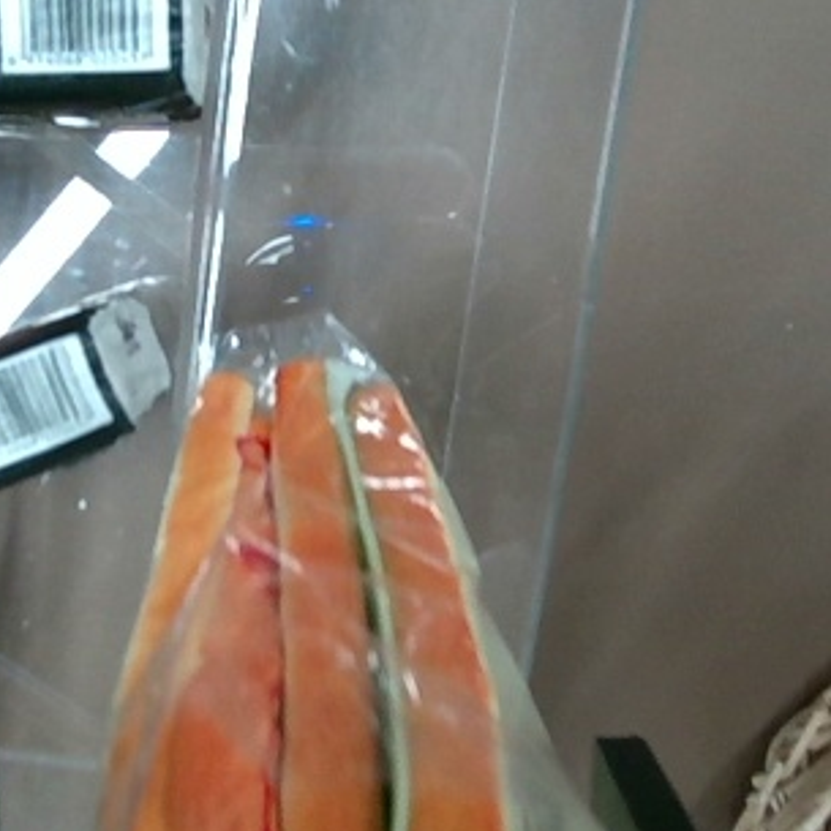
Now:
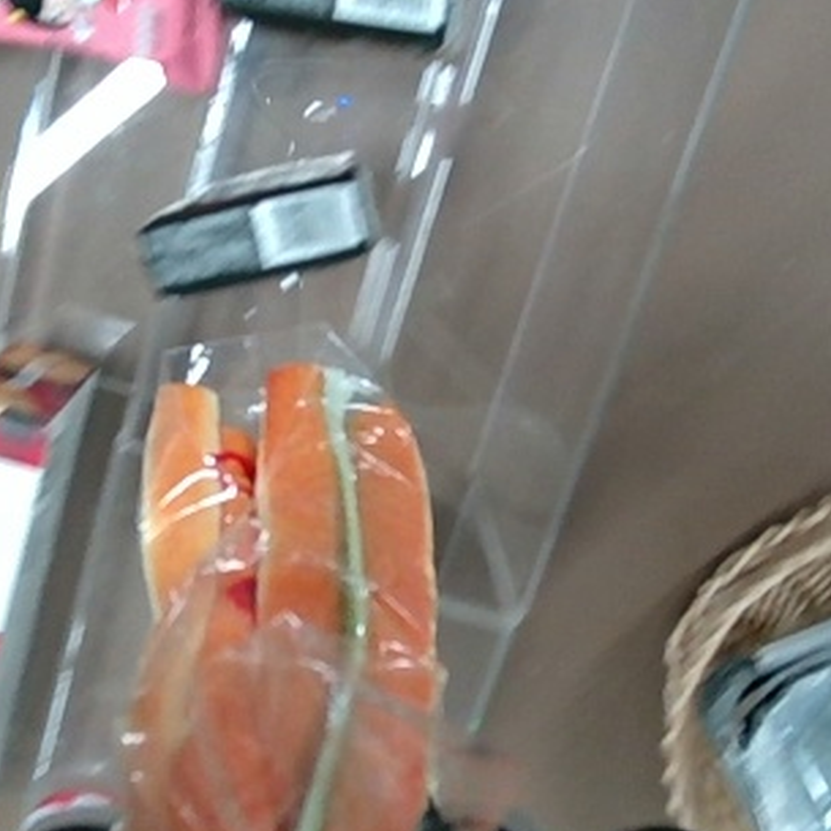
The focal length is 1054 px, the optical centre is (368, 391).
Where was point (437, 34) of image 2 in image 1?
[172, 78]
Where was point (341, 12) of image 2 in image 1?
[12, 64]
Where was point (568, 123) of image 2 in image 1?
[458, 190]
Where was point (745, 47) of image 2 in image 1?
[676, 52]
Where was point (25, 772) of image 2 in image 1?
out of view
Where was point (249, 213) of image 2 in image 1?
out of view
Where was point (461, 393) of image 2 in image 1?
hidden
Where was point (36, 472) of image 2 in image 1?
out of view
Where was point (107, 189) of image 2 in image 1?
out of view
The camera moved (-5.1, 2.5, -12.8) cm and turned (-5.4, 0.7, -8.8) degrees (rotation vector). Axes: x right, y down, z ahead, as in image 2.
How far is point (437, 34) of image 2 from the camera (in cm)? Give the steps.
Same point in image 1: (172, 78)
Lens distortion: small
With the camera's turn undone = (172, 78) rotated by (5.4, -0.7, 8.8) degrees = (212, -63)
Disparity in x = 212 - 437 = -225 px
Pixels from centre = 212 - 368 = -156 px
Depth = (focal length · move right - pixels from centre · move ahead) / disparity = (1054 · (-5.1) - (-156) · (-12.8)) / (-225) = (-5375.4 - 1996.8) / (-225) = -7372.2 / (-225) = 32.8 cm
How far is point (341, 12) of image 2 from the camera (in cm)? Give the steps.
Same point in image 1: (12, 64)
Lens distortion: small
With the camera's turn undone = (12, 64) rotated by (5.4, -0.7, 8.8) degrees = (48, -104)
Disparity in x = 48 - 341 = -293 px
Pixels from centre = 48 - 368 = -320 px
Depth = (focal length · move right - pixels from centre · move ahead) / disparity = (1054 · (-5.1) - (-320) · (-12.8)) / (-293) = (-5375.4 - 4096) / (-293) = -9471.4 / (-293) = 32.3 cm
